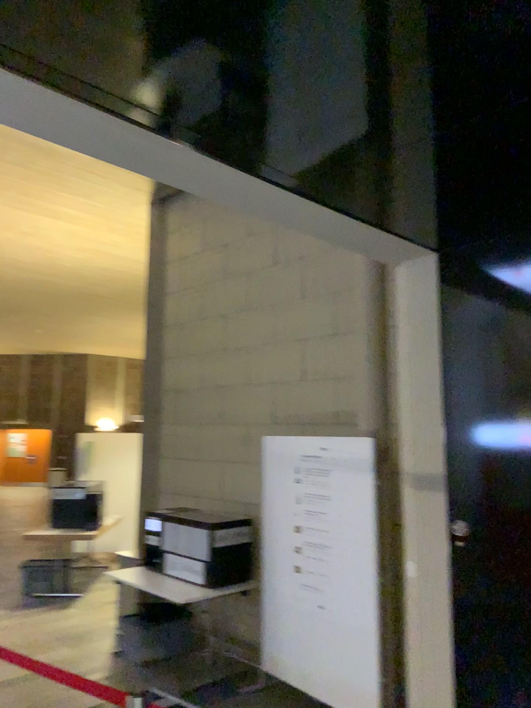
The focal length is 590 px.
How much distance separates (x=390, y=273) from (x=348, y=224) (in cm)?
142

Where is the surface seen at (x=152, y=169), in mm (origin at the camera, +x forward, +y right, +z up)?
(2264, -433, 685)

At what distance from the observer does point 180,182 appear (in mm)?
2434

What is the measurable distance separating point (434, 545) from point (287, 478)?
167 cm

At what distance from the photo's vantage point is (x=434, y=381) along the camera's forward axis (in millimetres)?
3357

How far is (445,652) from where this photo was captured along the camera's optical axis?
3158 millimetres

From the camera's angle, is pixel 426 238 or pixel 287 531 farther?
pixel 287 531

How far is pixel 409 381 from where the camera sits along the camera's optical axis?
352cm

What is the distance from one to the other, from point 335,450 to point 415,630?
1294mm

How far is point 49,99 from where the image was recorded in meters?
1.87

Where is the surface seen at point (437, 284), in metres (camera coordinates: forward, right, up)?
(3.42, 1.00, 0.36)

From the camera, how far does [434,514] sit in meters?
3.27

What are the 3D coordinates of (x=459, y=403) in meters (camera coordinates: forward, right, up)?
(3.22, 1.07, -0.31)

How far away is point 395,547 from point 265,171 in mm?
2708

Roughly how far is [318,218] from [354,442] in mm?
1897

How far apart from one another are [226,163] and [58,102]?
0.64 meters

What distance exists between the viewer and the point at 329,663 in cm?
415

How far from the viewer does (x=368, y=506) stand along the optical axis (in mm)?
3961

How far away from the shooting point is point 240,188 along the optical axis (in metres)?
2.50
